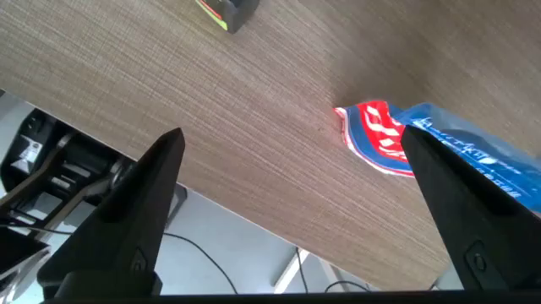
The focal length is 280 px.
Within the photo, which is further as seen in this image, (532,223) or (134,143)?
(134,143)

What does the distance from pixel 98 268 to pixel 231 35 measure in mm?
231

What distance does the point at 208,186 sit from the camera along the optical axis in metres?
0.285

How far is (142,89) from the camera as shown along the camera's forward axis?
9.95 inches

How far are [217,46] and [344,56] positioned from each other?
123 millimetres

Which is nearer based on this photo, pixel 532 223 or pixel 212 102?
pixel 532 223

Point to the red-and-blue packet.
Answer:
[441,136]

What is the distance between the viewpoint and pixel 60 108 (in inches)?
9.71

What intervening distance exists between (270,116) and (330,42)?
0.092m

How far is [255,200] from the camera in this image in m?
0.297

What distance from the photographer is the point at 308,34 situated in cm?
26.0

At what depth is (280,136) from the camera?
283 mm

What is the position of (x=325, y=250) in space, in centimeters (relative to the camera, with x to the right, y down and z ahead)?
(6.7, 11.8, 32.5)

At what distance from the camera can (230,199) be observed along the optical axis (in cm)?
29.2

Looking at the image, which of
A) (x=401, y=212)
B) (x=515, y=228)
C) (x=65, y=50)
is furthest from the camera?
(x=401, y=212)

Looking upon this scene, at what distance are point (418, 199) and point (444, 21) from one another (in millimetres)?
196

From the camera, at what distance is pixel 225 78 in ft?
0.855

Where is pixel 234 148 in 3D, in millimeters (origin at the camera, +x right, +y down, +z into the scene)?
(-35, -2, 280)
